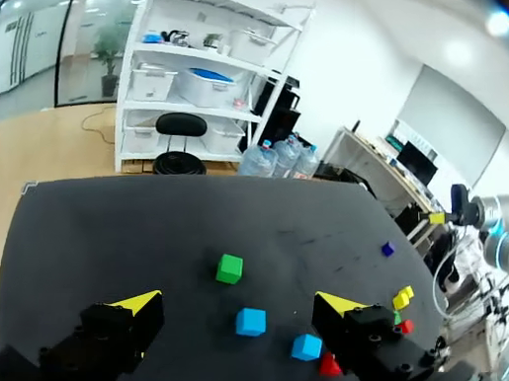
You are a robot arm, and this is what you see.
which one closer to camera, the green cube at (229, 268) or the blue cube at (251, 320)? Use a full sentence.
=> Measured from the camera, the closer of the green cube at (229, 268) and the blue cube at (251, 320) is the blue cube.
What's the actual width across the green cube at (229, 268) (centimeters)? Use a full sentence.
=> Measured across, the green cube at (229, 268) comes to 3.3 centimeters.
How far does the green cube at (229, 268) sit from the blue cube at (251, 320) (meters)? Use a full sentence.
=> Between the blue cube at (251, 320) and the green cube at (229, 268), the distance is 0.079 meters.
